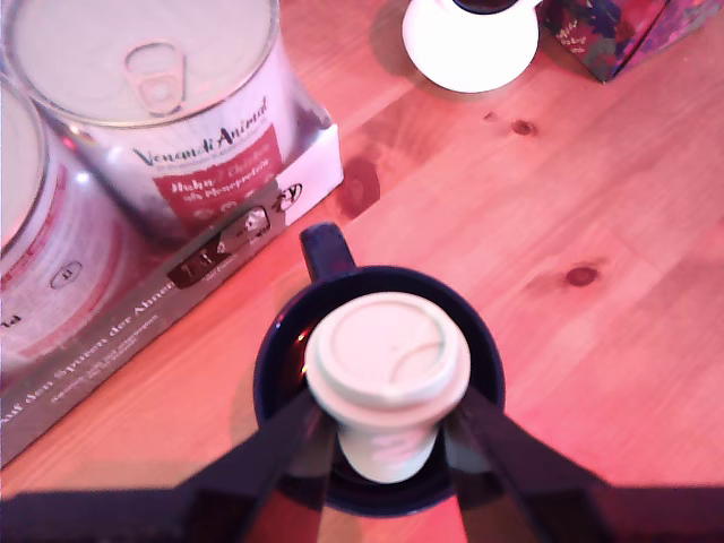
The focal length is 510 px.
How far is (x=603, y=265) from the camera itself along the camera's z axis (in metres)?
0.283

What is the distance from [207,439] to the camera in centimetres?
24.9

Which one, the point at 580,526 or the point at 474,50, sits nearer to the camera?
the point at 580,526

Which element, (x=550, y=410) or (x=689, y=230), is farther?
(x=689, y=230)

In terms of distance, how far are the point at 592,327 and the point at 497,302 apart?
0.164ft

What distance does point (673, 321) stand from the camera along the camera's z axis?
0.890 ft

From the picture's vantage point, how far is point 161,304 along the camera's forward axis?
0.242 meters

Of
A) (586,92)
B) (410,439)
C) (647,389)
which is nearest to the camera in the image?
(410,439)

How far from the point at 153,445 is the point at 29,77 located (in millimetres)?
167

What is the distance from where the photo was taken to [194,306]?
0.878 feet

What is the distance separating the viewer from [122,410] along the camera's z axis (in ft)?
0.832

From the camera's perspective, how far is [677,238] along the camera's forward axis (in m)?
0.290

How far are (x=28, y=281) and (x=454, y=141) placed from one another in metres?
0.233

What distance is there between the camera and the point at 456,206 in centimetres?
29.6

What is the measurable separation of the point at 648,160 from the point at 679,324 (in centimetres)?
10.2

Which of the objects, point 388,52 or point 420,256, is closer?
point 420,256

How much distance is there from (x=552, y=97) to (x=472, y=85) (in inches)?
2.09

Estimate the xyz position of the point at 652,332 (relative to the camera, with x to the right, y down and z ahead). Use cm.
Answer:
(15.2, 3.1, 26.9)

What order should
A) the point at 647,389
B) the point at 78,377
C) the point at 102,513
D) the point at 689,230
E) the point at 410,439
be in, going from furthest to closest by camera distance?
1. the point at 689,230
2. the point at 647,389
3. the point at 78,377
4. the point at 410,439
5. the point at 102,513

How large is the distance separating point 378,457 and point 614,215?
24.3 cm

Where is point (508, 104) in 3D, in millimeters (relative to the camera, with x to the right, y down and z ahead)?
(93, -105, 323)

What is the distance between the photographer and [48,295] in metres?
0.184

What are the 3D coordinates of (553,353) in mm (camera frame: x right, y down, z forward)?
(99, 42, 265)
